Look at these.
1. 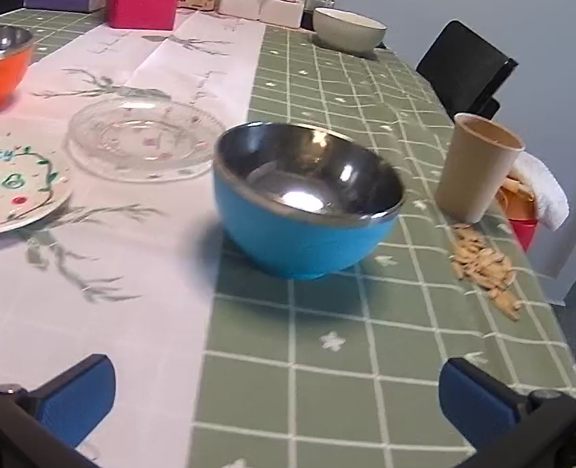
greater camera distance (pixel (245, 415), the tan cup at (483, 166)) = the tan cup at (483, 166)
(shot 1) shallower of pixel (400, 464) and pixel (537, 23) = pixel (400, 464)
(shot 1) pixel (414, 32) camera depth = 1.170m
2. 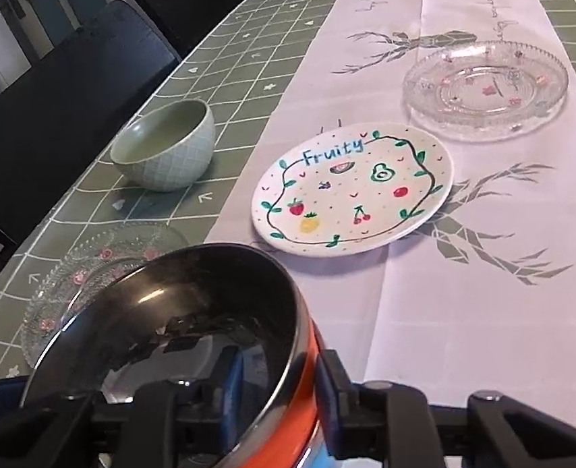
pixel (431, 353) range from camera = 0.252m
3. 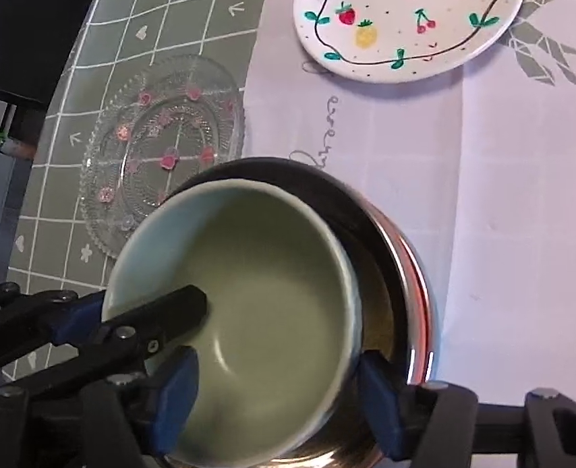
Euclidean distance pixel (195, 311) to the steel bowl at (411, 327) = 0.077m
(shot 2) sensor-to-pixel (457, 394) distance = 0.229m
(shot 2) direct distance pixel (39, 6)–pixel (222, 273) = 1.989m
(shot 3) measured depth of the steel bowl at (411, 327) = 0.143m
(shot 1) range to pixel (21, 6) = 0.880m
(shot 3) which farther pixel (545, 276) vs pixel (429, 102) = pixel (429, 102)
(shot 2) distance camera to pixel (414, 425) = 0.080m
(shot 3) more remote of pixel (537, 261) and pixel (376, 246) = pixel (537, 261)
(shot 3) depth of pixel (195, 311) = 0.177m
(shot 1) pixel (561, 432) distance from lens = 0.072m
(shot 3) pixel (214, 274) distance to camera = 0.182m
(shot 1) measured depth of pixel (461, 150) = 0.446m
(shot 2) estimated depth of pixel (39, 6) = 1.678m
